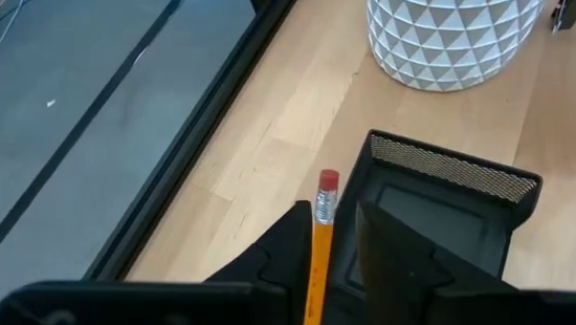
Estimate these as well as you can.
[request] How far is pixel (278, 246) from me, looking through this camera?
[reply] Pixel (278, 246) sits about 7.2 cm away.
[request] How far is the white plant pot from me, looking through this camera?
[reply] Depth: 21.3 cm.
[request] How far is pixel (547, 150) from me, looking through this camera?
[reply] Approximately 24.1 cm.
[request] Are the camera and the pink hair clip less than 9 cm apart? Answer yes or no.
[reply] I'd need a view that shows the pink hair clip, and this one doesn't.
